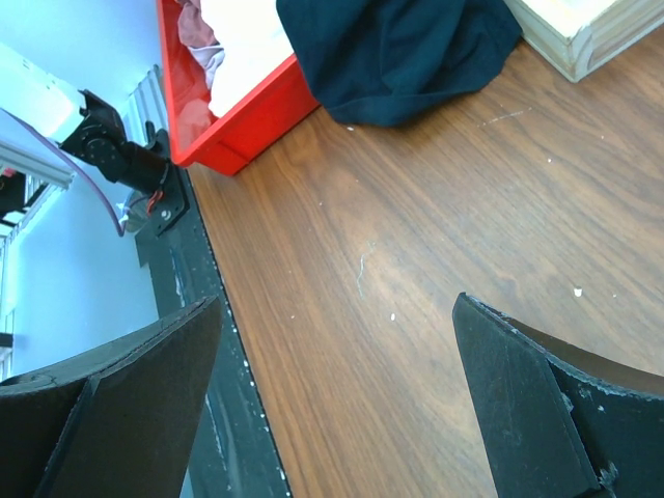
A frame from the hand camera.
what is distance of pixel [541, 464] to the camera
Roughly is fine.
It's about 9 cm away.
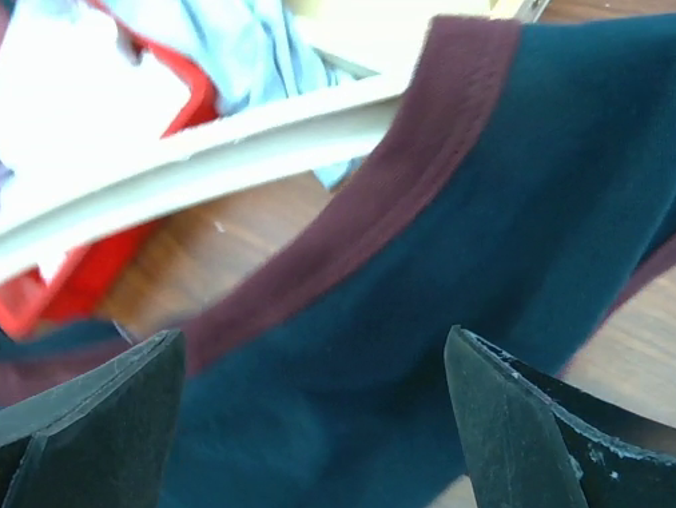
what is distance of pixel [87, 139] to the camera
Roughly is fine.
It's about 47 cm away.
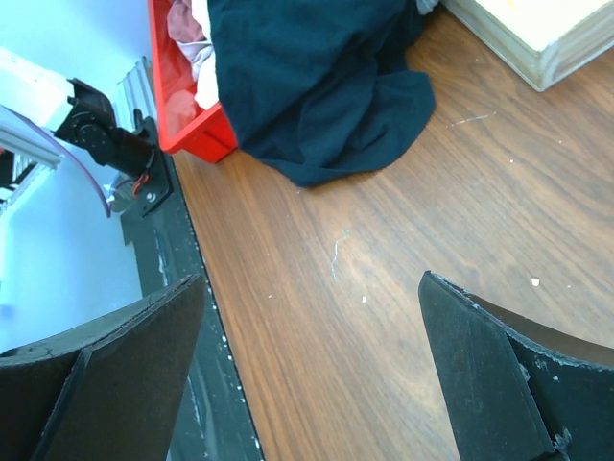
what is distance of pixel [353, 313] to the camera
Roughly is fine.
It's about 35 cm away.
